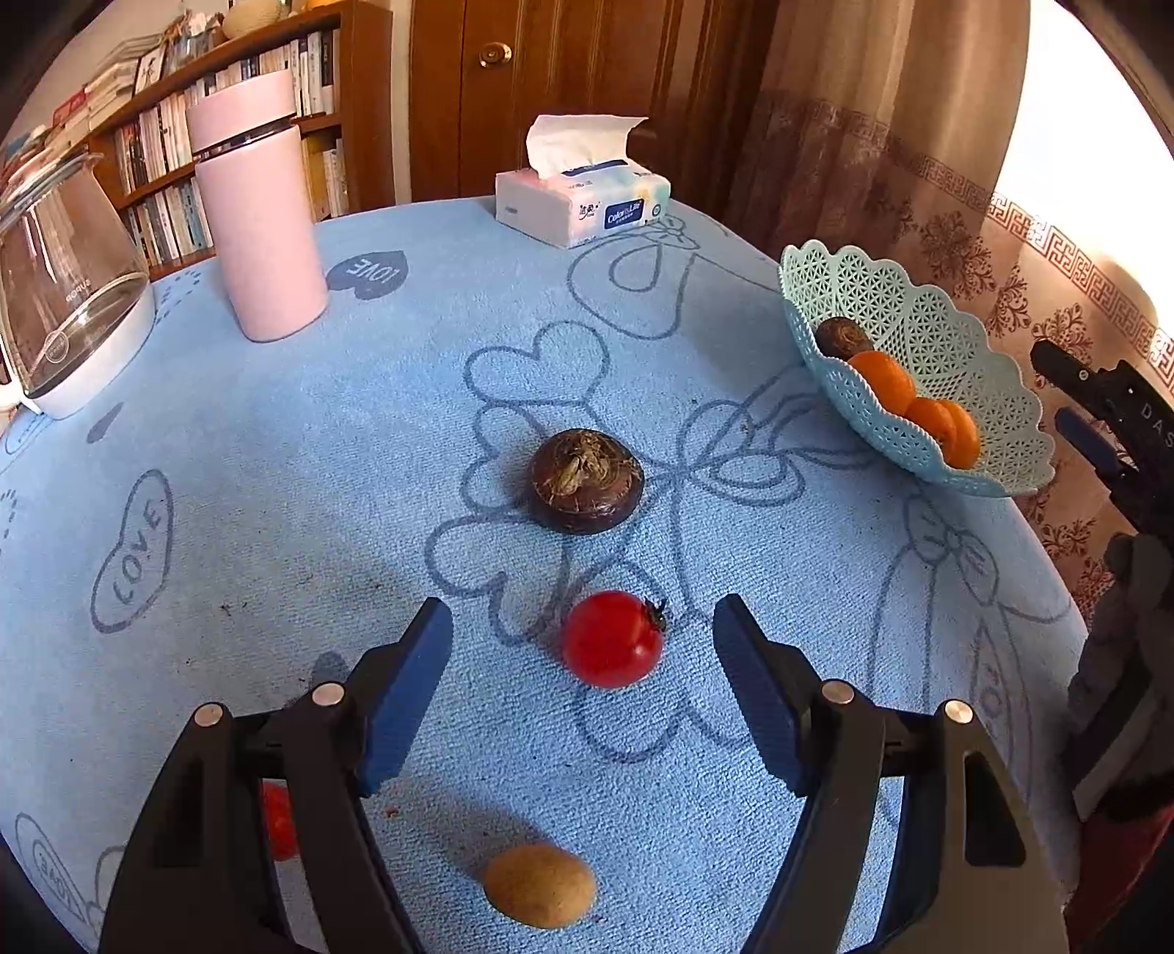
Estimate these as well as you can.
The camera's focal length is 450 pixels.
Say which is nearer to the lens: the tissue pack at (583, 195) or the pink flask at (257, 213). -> pink flask
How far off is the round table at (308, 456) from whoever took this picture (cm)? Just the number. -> 16.9
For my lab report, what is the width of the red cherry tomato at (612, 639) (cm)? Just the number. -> 2.9
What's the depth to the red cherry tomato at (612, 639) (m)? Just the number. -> 0.119
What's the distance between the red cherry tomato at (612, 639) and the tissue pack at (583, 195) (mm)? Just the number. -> 302
